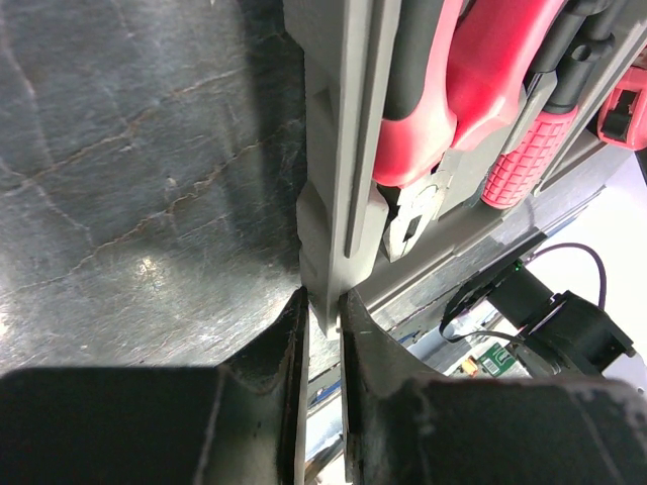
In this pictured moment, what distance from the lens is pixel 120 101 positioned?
6.4 centimetres

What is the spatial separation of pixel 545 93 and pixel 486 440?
0.125 meters

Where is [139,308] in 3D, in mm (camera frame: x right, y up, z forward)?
(-52, -18, 107)

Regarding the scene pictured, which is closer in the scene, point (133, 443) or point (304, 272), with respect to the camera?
point (133, 443)

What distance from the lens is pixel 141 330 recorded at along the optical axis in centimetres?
11.5

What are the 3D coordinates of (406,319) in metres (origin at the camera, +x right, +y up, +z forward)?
(0.072, -0.071, 0.371)

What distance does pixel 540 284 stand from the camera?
47.4cm

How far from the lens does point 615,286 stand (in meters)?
0.701

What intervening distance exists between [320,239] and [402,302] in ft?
0.701

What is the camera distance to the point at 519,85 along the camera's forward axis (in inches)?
3.74

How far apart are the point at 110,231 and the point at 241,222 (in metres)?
0.034

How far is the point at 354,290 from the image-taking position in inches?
5.33

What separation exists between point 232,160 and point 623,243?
2.553 feet

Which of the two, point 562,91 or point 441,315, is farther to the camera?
point 441,315

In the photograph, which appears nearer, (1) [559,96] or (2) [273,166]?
(2) [273,166]

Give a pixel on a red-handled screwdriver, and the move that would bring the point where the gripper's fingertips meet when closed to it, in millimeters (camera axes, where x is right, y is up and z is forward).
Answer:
(526, 163), offset (79, 51, 4)

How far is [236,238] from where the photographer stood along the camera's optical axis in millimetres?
112

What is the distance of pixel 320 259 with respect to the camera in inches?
4.52
